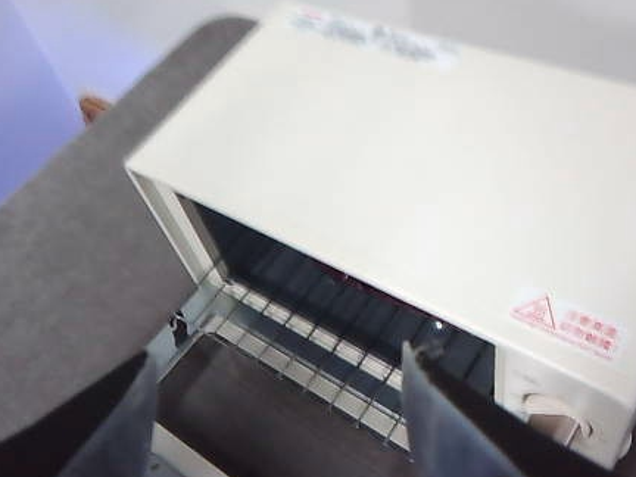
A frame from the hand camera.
Input: Is the point at (x=407, y=62) nearer the camera than the oven at (x=465, y=198), or is it the reverse?
Output: the oven at (x=465, y=198)
Input: How far would I have to move to get from the oven at (x=465, y=198) to the point at (x=225, y=293) in a straight line, in cm?
Output: 27.7 cm
Input: What is the distance between the point at (x=545, y=395) and the point at (x=184, y=40), measured point to point, in cm?
Output: 70.9 cm
Input: Order the point at (x=202, y=401) and the point at (x=184, y=40) by distance to the camera: which is closest?
Output: the point at (x=202, y=401)
Input: The point at (x=545, y=395) is less than 14 cm from camera, true? Reply YES or NO.
Output: NO
Input: Measure the point at (x=407, y=62) to the point at (x=585, y=12), straight line. Report lengths in cm.
Output: 23.4 cm
Input: checking depth order, the point at (x=585, y=12) or the point at (x=545, y=321) nearer the camera?
Output: the point at (x=545, y=321)
